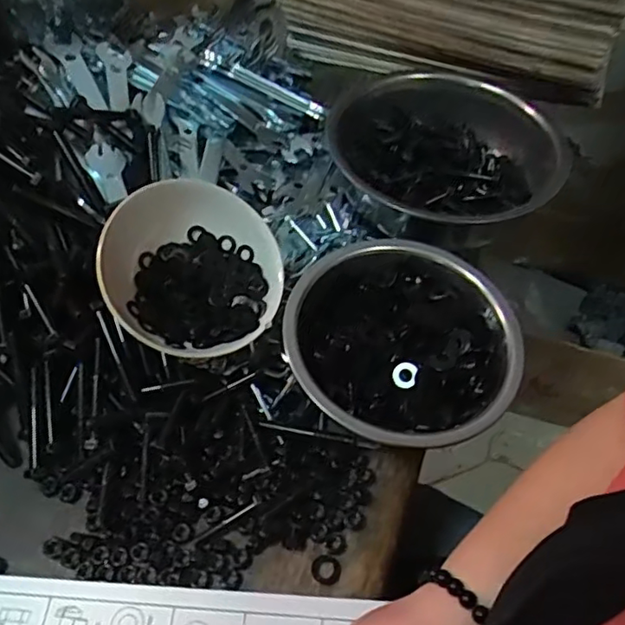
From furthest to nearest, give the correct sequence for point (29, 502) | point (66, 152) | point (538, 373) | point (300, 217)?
point (538, 373) > point (300, 217) > point (66, 152) > point (29, 502)

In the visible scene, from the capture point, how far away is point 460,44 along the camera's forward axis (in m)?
0.717

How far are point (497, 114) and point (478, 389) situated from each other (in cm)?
32.9

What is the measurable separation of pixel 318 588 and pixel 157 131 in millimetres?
411

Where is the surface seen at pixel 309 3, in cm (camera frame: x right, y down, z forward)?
(-0.4, -38.7, 77.3)

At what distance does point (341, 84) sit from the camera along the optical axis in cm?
77.1

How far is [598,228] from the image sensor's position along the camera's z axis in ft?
4.187

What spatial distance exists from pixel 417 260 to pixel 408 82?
23.9cm

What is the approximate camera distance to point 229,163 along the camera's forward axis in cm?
63.8

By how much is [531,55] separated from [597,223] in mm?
677

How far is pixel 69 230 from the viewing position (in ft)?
1.574

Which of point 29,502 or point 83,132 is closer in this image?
point 29,502

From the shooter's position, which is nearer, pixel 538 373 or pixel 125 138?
pixel 125 138

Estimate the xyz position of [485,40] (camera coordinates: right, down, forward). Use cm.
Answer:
(19.7, -31.1, 70.4)

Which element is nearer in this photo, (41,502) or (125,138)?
(41,502)

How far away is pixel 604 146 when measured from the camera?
4.008 ft

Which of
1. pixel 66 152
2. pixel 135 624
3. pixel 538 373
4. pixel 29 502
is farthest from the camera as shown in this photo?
pixel 538 373

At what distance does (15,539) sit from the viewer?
16.69 inches

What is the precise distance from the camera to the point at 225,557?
16.54 inches

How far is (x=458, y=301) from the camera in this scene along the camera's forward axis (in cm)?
50.6

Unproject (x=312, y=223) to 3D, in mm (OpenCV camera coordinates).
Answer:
(0, -84, 585)

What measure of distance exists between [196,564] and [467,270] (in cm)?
29.8

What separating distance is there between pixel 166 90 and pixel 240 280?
26.7cm
